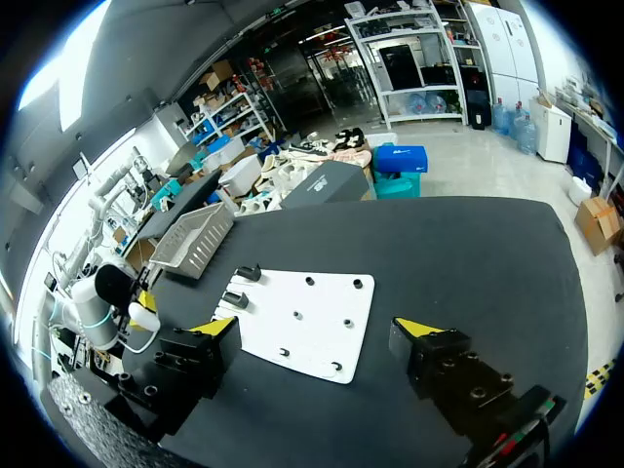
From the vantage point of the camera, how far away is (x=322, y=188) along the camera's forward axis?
78.2 centimetres

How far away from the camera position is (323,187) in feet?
2.569

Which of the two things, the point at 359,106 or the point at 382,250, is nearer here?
the point at 382,250

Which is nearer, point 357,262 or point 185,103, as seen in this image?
point 357,262

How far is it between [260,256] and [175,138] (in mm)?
5200

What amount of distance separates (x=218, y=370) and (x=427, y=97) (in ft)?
10.490

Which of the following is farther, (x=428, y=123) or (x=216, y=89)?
(x=216, y=89)

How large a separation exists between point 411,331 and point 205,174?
3531 mm

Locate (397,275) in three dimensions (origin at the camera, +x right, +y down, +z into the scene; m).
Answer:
(0.119, 0.045, 0.284)

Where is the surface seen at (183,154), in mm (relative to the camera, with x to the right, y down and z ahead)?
(-2721, -1861, 3294)

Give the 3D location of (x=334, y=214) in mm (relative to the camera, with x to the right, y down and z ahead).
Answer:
(40, -66, 437)

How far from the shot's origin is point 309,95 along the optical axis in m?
3.902

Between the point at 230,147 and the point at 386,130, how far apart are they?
2.167 meters

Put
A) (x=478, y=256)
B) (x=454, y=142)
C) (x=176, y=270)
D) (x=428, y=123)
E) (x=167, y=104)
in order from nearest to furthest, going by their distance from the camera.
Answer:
(x=478, y=256), (x=176, y=270), (x=454, y=142), (x=428, y=123), (x=167, y=104)

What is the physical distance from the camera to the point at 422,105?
208.3cm

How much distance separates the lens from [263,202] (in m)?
1.004

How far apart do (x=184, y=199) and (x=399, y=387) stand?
1.694m

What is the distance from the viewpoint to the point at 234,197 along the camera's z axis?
68.37 inches

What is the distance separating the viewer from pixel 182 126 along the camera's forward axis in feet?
11.862

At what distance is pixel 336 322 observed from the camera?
0.877 ft

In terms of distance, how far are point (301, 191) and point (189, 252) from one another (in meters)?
0.505

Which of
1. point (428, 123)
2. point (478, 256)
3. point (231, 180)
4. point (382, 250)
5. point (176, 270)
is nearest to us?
point (478, 256)

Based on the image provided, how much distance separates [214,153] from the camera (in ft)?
7.706
